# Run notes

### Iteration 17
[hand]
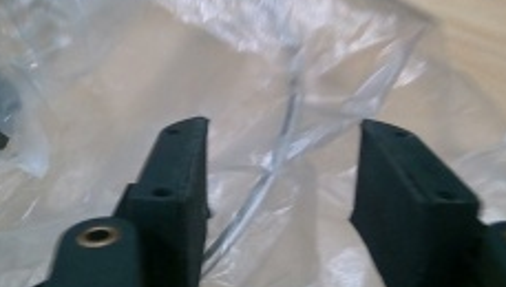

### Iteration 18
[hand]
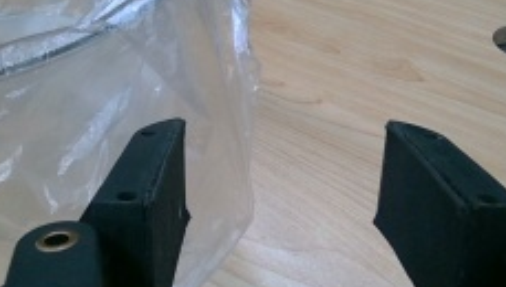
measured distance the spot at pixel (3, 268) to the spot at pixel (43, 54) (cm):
18.8
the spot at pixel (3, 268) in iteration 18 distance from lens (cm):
26.0
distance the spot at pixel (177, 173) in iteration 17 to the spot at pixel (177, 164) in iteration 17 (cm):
0.3
